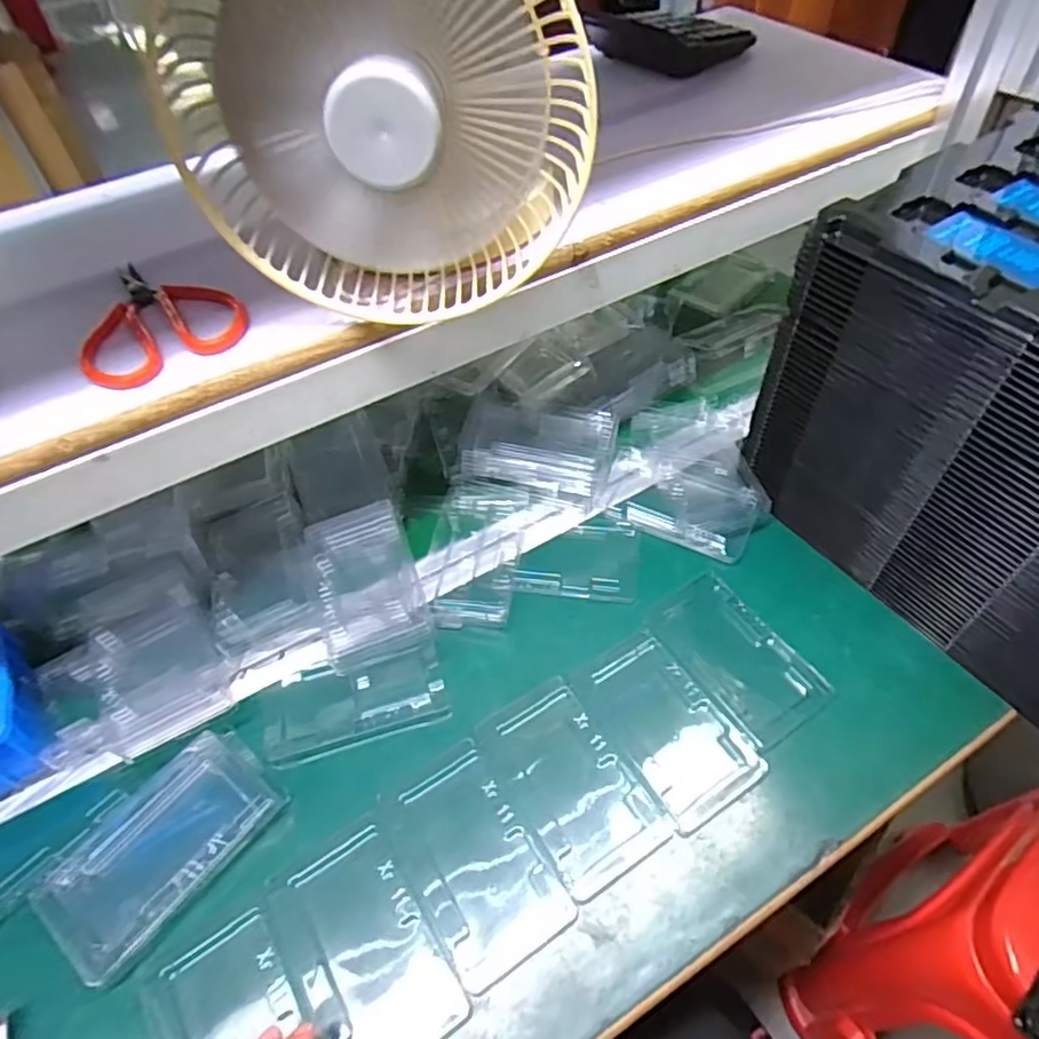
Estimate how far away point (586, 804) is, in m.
0.44
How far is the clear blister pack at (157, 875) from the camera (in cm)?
42.5
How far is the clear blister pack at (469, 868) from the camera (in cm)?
41.8
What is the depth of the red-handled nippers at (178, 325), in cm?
40.8
